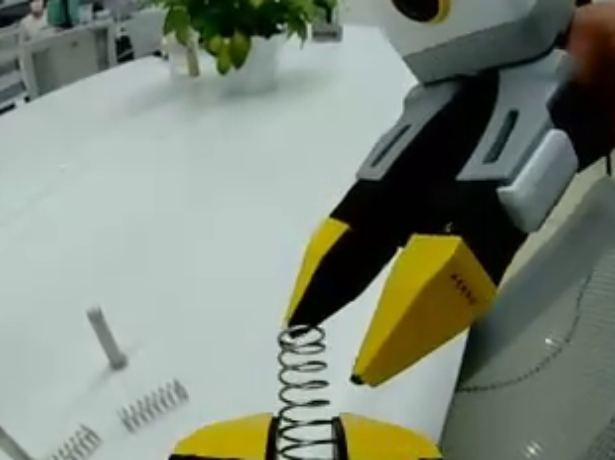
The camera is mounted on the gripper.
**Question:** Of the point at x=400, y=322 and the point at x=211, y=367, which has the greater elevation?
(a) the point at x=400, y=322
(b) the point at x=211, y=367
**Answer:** a

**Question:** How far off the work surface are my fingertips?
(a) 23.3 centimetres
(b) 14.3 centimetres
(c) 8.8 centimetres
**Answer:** b

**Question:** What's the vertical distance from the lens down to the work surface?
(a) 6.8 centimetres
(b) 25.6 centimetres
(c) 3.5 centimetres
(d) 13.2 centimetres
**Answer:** b

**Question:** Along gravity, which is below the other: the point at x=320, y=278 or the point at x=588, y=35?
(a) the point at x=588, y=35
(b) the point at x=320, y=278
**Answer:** b

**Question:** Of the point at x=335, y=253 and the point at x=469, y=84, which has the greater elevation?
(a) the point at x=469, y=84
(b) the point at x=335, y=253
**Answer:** a

